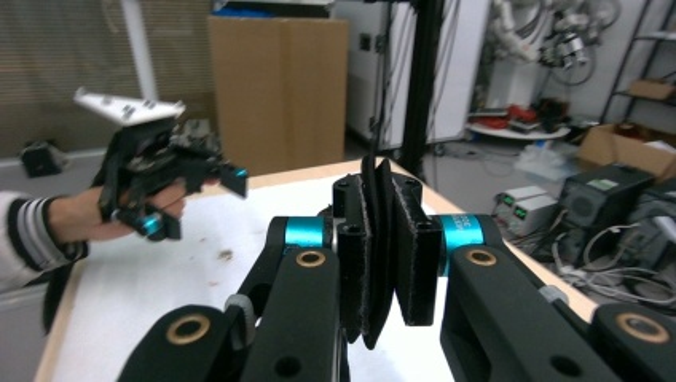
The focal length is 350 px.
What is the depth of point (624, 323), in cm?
5.4
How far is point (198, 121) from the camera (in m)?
2.44
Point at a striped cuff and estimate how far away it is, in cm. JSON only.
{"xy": [26, 231], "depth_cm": 34.1}
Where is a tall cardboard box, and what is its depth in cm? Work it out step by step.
Pixel: (275, 88)
Edges: (214, 95), (347, 98)
Size in the image = √((347 − 214)² + (98 − 95)²) = 133 px
Actual size ≈ 75.7 cm
Distance from the camera = focal length × actual size ÷ size in the image = 350 × 75.7 ÷ 133 = 199.2 cm
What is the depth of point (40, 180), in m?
2.18
